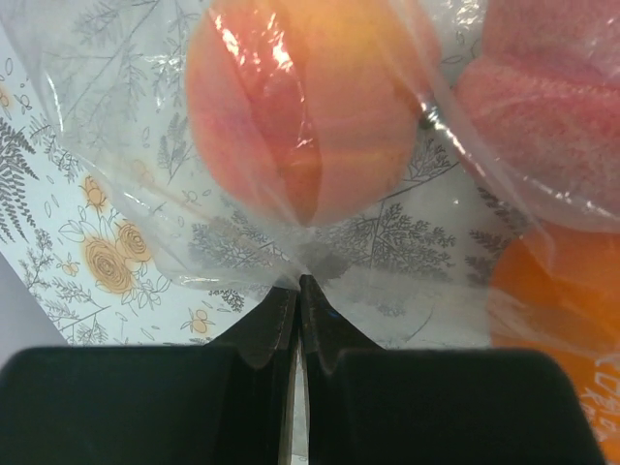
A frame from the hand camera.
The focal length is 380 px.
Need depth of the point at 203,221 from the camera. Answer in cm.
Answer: 20.8 centimetres.
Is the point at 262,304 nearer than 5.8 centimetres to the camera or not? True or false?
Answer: False.
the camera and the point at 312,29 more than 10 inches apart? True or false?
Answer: False.
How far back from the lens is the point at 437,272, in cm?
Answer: 16.6 centimetres.
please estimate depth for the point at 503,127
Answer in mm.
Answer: 127 millimetres.
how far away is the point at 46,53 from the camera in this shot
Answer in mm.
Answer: 201 millimetres.
